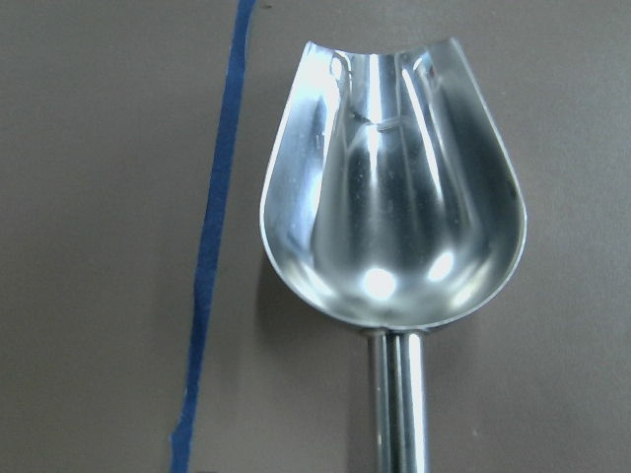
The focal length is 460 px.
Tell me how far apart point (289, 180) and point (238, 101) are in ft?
0.23

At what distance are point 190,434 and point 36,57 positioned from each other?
0.20m

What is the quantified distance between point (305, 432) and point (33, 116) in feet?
0.65

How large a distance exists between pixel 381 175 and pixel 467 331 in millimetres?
74

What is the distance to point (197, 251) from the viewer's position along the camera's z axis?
20.4 centimetres

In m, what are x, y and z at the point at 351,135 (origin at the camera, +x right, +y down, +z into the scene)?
(0.015, -0.043, 0.195)

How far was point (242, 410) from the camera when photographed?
18.5 centimetres

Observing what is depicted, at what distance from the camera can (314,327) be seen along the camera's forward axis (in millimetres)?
193

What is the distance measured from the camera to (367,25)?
0.23 m

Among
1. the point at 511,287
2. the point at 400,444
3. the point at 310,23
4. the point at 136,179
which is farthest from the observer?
the point at 310,23

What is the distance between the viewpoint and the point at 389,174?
18.7cm

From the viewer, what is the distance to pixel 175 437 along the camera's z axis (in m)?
0.18

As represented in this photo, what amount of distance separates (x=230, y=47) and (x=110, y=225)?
4.20 inches

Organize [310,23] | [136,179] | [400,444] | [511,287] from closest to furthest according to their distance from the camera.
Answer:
[400,444] → [511,287] → [136,179] → [310,23]

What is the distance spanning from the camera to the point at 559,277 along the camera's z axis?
19.5 centimetres

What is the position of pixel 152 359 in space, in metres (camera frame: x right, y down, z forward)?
(-0.069, 0.052, 0.192)

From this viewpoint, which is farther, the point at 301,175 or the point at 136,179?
the point at 136,179

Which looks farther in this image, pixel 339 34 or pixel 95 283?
pixel 339 34

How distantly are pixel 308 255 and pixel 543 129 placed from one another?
0.431 feet

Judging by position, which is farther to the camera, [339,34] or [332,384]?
[339,34]

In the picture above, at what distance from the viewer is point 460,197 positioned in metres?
0.18

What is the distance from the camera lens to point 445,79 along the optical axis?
207 mm

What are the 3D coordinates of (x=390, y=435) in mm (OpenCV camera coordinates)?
(28, 76, 173)
